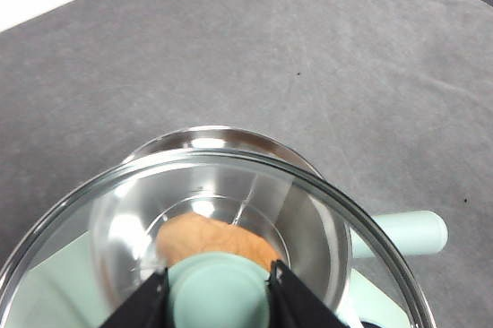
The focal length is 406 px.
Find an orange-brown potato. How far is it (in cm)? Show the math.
Pixel: (209, 234)
Endpoints: (156, 238), (268, 242)
Span in the image = √((268 − 156)² + (242 − 238)²) = 112 px
Physical span ≈ 5.4 cm
Distance from the camera = focal length × physical span / span in the image = 406 × 5.4 / 112 = 19.6 cm
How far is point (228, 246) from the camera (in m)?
0.191
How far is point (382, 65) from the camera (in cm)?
55.2
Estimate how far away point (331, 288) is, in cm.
19.5
